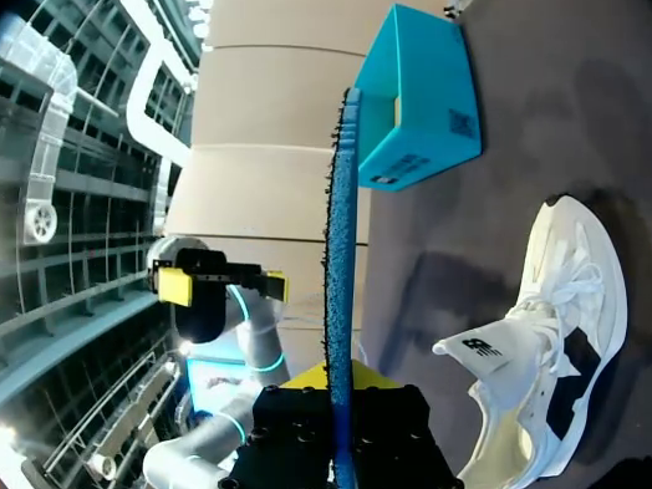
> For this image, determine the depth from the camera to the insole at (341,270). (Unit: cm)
8
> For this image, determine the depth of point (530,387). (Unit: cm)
11
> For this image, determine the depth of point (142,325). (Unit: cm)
546
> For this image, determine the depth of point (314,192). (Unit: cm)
172
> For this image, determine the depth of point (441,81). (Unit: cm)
32
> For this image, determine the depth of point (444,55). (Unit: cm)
32
